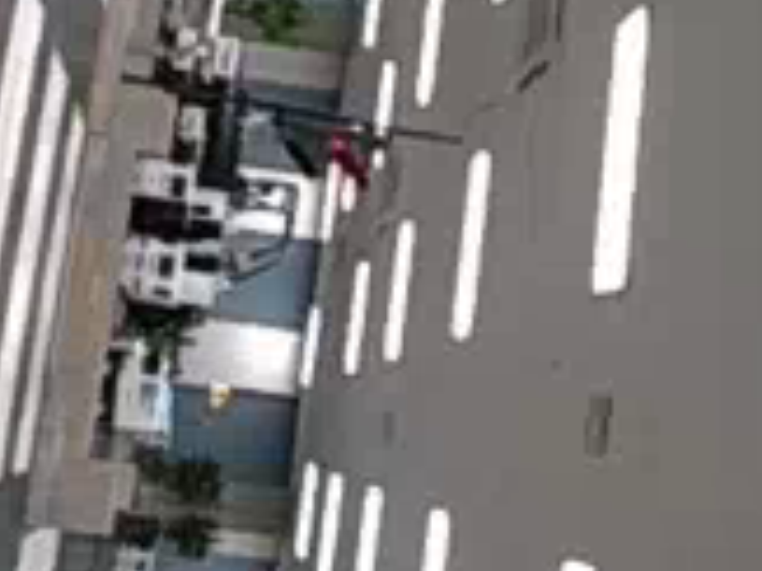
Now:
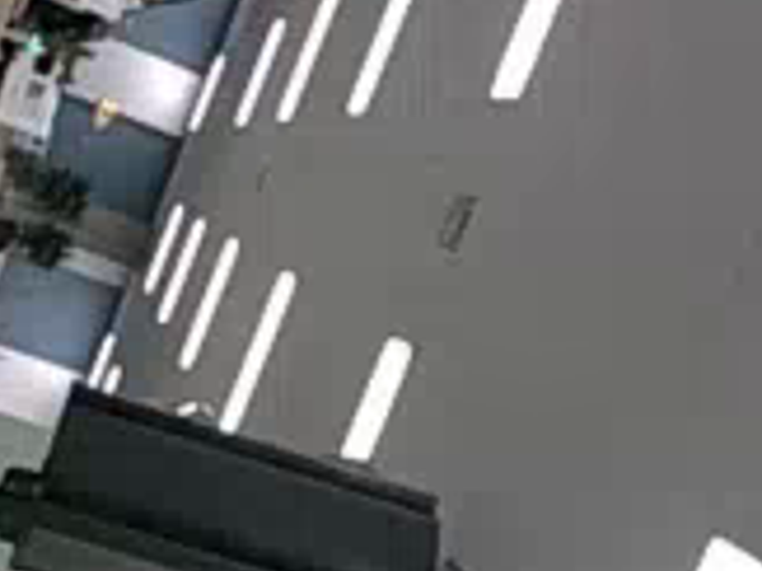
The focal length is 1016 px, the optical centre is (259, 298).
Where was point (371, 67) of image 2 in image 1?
[465, 288]
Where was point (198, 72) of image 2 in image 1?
[298, 329]
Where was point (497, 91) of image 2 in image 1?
[599, 284]
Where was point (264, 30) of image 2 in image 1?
[350, 276]
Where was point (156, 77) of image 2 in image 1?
[259, 344]
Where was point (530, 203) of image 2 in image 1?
[671, 388]
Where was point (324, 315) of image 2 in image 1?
[490, 549]
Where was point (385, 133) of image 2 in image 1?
[497, 349]
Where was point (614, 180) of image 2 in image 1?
[753, 346]
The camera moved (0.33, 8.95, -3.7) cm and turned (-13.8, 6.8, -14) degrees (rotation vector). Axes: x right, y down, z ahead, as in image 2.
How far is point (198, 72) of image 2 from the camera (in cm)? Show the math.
Match in image 1: (298, 329)
Lens distortion: small
Corrected for the turn = (298, 329) rotated by (13.8, -6.8, 14) degrees = (199, 77)
Shift in y = 77 - 72 = 5 px, too small to triangulate
Depth by eye ≈ 1082.9 cm
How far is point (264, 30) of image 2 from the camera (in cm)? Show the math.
Match in image 1: (350, 276)
Lens distortion: small
Corrected for the turn = (350, 276) rotated by (13.8, -6.8, 14) degrees = (264, 37)
Shift in y = 37 - 30 = 7 px, too small to triangulate
Depth by eye ≈ 1030.8 cm
